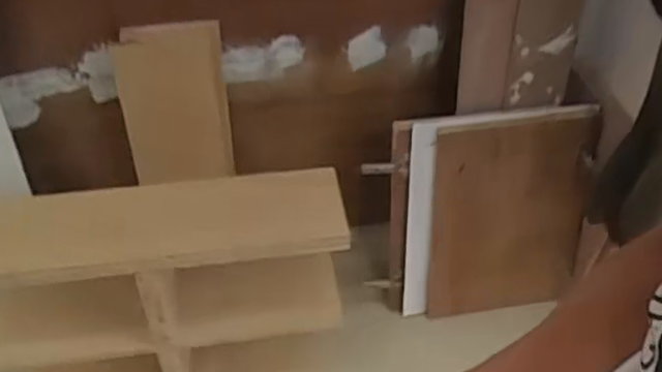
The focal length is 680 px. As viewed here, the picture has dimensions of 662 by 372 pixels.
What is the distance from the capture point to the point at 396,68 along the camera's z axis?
5.129ft

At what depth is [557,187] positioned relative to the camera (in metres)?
1.570

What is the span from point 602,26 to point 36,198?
1.137 meters

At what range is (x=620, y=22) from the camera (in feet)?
4.430

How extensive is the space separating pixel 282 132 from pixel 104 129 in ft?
1.346

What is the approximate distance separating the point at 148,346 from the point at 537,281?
0.946 metres

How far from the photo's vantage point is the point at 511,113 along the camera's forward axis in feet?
4.828

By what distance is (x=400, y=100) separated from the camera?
1650 mm

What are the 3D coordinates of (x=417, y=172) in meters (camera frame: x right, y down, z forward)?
(0.188, -0.030, 1.487)

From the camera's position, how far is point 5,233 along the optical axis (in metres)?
1.193

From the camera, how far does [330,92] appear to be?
1.592 metres

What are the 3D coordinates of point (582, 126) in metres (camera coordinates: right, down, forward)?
(0.547, -0.129, 1.487)

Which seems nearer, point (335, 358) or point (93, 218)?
point (93, 218)

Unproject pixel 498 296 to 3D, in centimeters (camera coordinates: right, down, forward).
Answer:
(42.2, 27.8, 172.8)

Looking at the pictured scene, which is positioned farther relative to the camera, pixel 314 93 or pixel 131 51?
pixel 314 93

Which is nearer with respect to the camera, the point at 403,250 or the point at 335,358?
the point at 335,358

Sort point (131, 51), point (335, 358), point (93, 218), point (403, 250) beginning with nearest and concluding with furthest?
point (93, 218) < point (131, 51) < point (335, 358) < point (403, 250)

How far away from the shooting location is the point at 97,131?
1.508 metres

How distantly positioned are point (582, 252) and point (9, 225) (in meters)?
1.276

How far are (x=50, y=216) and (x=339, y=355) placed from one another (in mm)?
668

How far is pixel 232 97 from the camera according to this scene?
152.9cm

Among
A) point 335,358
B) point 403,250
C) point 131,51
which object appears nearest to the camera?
point 131,51

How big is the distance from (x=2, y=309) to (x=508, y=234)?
1.105m
